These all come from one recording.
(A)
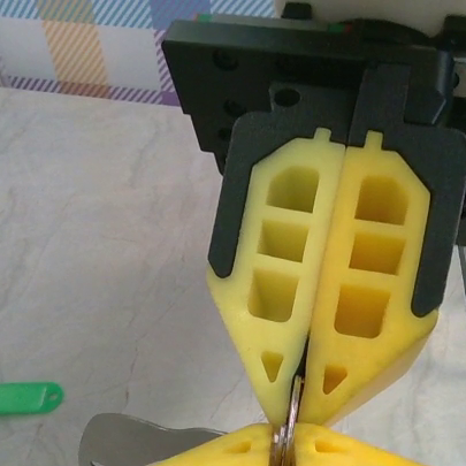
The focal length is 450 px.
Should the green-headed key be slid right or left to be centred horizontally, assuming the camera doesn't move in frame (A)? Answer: right
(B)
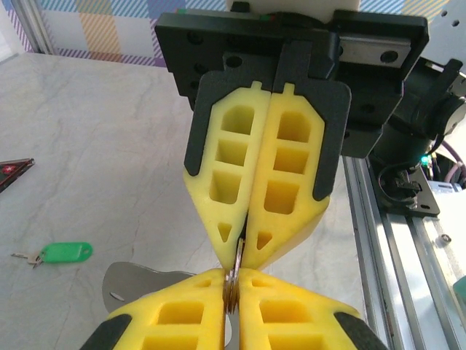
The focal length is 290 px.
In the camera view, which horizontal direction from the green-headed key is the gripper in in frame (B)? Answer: right
